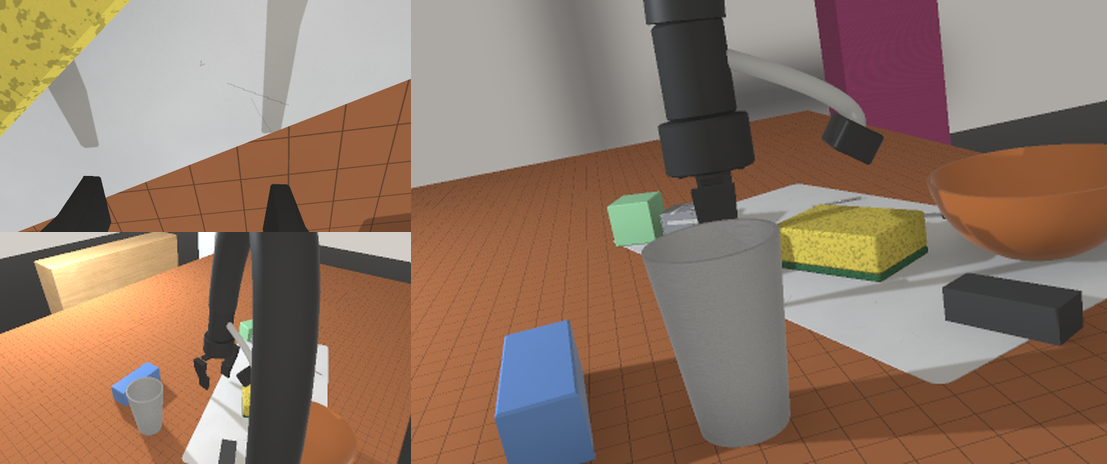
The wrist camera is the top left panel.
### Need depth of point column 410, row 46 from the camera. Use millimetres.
103 mm, roughly.

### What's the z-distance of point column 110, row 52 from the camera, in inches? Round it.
I'd say 4 in.

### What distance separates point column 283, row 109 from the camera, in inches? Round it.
Looks like 5 in.

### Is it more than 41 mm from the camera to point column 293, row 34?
yes

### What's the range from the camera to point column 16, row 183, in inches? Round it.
The camera is 5 in from point column 16, row 183.

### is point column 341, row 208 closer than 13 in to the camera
yes

